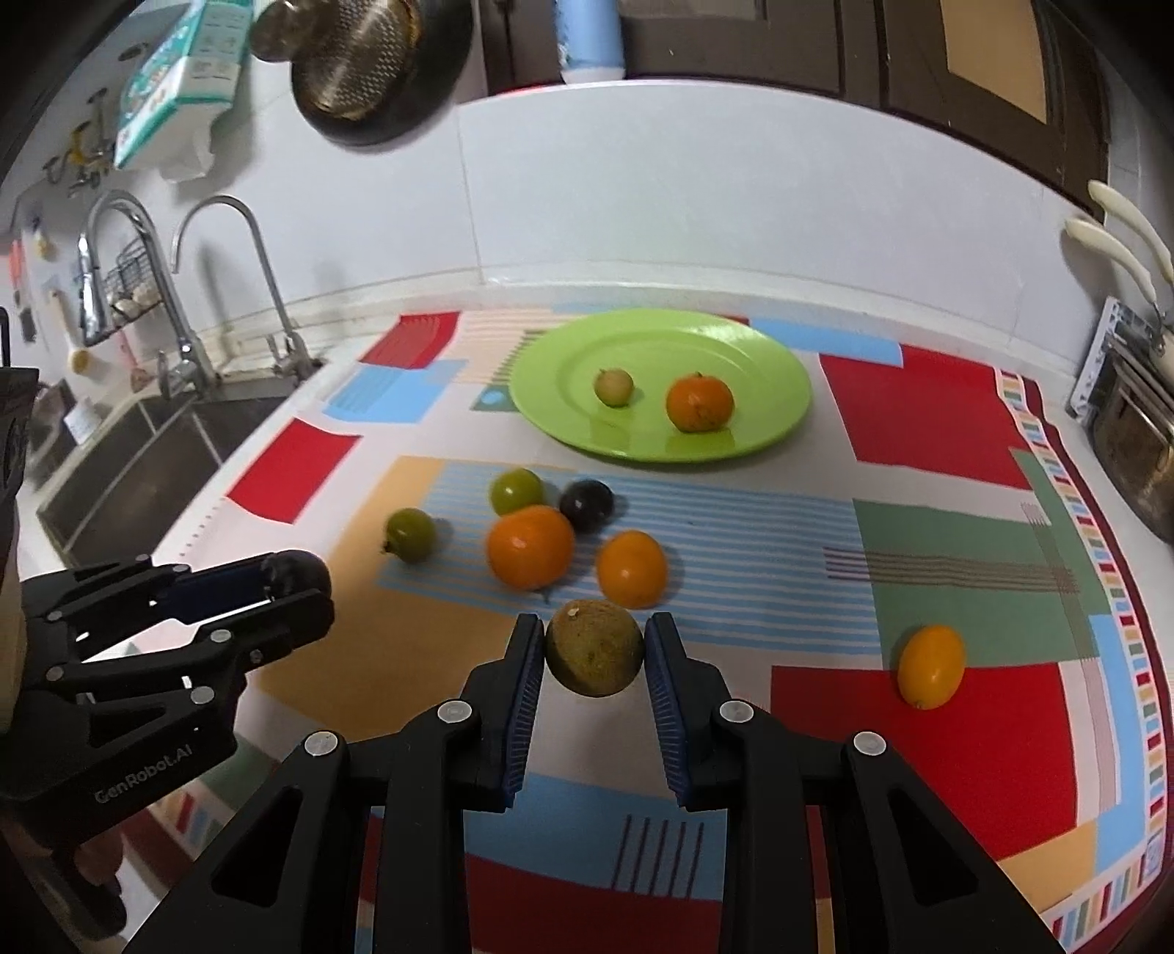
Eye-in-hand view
Is the orange located at (532, 541) narrow enough for a 0.09 m grip? Reply YES or NO.
YES
I need the green plate located at (658, 346) at the sink tap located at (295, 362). Do I move it left or right in the picture?
left
Relative to the sink tap located at (295, 362), where is the orange located at (532, 541) along the camera's left/right, up/down and forward/back axes? I need it in metres. Use signs: + is right and down and forward.
[0.319, 0.179, -0.233]
Consider the sink tap. Is the brown round fruit located at (593, 641) to its right or its left in the image?
right
In this photo, would you say the sink tap is down or up from the brown round fruit located at (593, 641)?
up
To get the green plate located at (658, 346) onto the orange located at (532, 541), is the required image direction down or up?
down
If the green plate located at (658, 346) were pushed to the orange located at (532, 541), would it move closer to the viewer or farther from the viewer?
closer
Does the orange located at (532, 541) lie farther from the camera than the brown round fruit located at (593, 641), or closer to it?
farther
